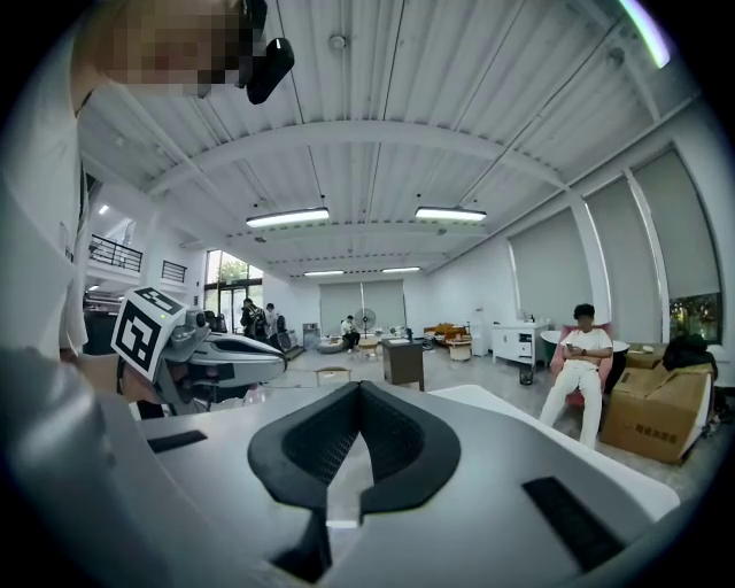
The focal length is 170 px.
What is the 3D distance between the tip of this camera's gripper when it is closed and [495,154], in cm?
233.3

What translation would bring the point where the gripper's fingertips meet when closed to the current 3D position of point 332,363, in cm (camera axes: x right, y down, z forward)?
(-86.5, 171.4, 417.1)

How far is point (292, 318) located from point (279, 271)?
1799 mm

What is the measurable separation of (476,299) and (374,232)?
314.7 centimetres

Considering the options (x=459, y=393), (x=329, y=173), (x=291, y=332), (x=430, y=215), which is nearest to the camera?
(x=459, y=393)

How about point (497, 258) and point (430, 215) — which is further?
point (497, 258)

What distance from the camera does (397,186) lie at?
2.10 m

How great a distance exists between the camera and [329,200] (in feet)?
7.53

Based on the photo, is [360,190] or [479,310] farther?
[479,310]

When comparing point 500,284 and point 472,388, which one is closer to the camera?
point 472,388

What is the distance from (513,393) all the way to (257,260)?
5761mm

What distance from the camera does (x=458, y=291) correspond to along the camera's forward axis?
480.7 centimetres

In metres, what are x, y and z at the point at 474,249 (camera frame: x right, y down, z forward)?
(2.836, -1.194, 4.006)

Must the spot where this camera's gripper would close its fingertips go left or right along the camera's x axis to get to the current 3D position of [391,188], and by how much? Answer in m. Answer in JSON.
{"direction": "right", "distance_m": 0.349}

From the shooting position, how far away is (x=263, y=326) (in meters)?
2.73

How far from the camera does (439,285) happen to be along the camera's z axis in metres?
5.92

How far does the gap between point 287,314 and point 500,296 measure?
6508 millimetres

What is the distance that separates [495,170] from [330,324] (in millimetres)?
5938

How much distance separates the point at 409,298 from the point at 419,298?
97.8 centimetres

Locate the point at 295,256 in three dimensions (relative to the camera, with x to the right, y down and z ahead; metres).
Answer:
(-1.902, -1.051, 4.430)

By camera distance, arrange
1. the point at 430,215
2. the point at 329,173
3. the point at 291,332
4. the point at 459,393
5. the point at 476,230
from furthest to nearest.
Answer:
the point at 291,332
the point at 476,230
the point at 430,215
the point at 329,173
the point at 459,393

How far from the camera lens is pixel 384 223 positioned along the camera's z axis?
9.984ft

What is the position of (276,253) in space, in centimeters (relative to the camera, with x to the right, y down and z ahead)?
(-225.9, -106.4, 400.3)

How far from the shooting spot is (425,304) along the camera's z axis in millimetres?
6385

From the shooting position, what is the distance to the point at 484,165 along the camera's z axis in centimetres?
160.6

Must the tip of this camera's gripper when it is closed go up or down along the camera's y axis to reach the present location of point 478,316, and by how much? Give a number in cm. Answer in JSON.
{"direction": "down", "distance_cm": 42.9}

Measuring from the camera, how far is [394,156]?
158.9 centimetres
